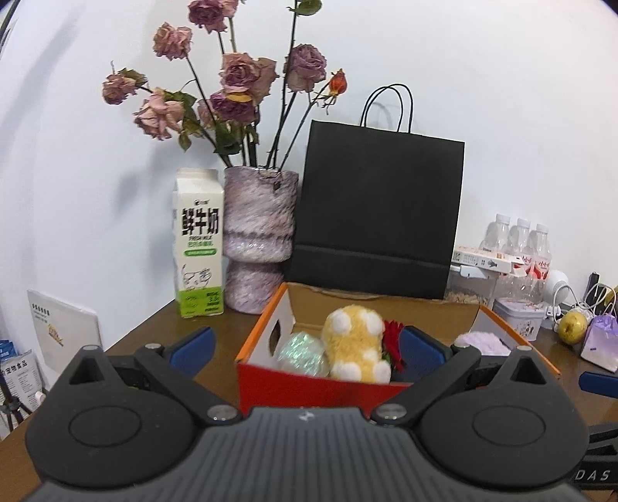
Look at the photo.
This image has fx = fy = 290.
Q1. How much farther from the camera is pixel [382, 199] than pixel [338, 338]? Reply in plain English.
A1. Something like 15.7 centimeters.

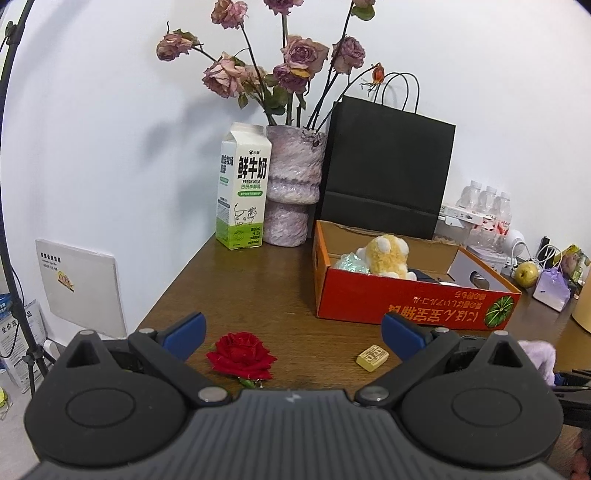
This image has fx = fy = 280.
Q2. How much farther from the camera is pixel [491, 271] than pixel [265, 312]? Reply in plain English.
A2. Something like 7.2 centimeters.

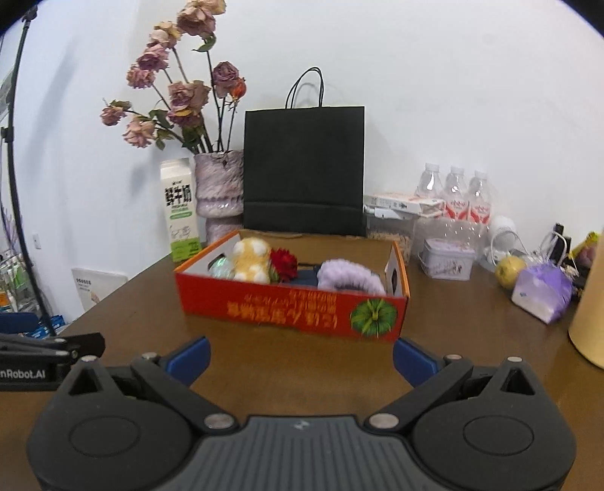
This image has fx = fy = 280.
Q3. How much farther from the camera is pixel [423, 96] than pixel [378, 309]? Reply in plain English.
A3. Something like 17.1 centimeters.

